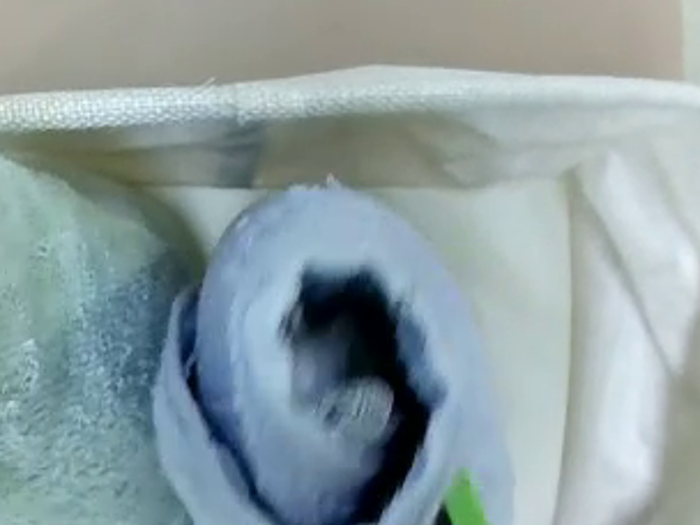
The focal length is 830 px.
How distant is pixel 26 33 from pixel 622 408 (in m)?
0.265

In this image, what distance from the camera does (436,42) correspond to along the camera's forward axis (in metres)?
0.308

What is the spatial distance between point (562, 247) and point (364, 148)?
3.66 inches

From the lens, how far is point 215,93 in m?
0.173

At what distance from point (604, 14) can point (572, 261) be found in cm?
9.9

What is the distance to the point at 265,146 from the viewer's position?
0.818 feet

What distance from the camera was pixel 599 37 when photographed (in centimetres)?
31.7

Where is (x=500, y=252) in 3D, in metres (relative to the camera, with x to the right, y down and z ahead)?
(0.057, -0.004, 0.313)

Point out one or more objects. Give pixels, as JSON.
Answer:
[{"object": "blue towel", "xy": [316, 436]}]

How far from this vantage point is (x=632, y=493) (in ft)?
1.000

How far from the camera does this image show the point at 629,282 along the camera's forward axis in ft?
0.944

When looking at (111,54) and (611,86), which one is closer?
(611,86)

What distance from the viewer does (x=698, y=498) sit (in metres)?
0.254

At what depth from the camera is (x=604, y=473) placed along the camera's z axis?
1.032 feet

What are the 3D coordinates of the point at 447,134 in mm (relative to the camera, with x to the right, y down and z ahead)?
(27, -35, 226)

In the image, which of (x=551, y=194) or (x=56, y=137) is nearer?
(x=56, y=137)

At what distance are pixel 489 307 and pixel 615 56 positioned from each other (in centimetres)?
11.3

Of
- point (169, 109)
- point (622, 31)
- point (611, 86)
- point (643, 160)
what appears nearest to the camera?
point (169, 109)
